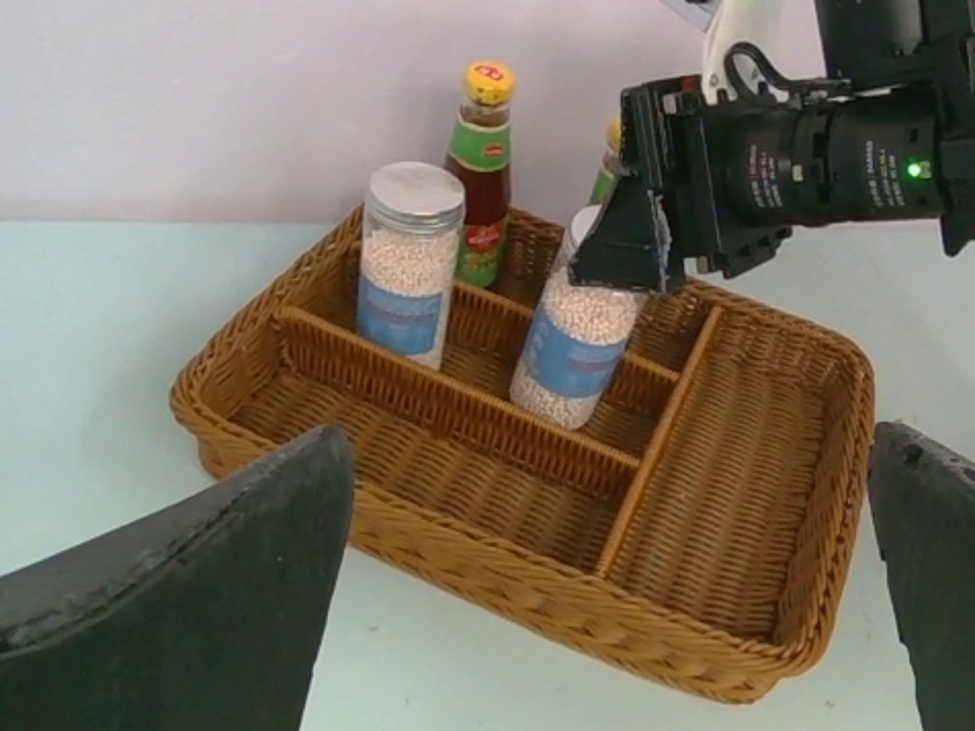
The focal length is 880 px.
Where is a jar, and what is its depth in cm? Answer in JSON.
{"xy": [412, 213], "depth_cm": 50.5}
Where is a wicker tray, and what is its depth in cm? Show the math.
Location: (648, 533)
Edges: (239, 313), (851, 547)
Size in pixels = √((851 - 239)² + (547 - 313)²) = 655 px
Actual size ≈ 40.1 cm
Distance = focal length × actual size / size in pixels = 880 × 40.1 / 655 = 53.9 cm
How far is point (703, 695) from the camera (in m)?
0.492
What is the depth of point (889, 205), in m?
0.374
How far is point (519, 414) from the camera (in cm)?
54.1
